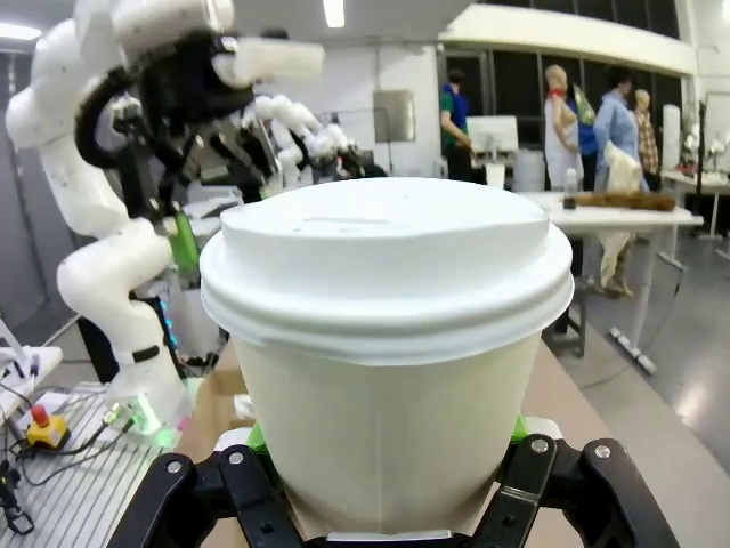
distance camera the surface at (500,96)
approx. 586 centimeters

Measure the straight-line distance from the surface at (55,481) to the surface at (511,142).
approx. 511 centimeters

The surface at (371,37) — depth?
approx. 529 centimeters

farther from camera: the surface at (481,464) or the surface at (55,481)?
the surface at (55,481)

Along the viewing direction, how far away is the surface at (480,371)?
approx. 7 centimeters

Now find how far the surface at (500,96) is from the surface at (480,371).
approx. 684 centimeters

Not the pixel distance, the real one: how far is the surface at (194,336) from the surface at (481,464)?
approx. 268 centimeters

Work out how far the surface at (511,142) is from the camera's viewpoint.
approx. 460 centimeters

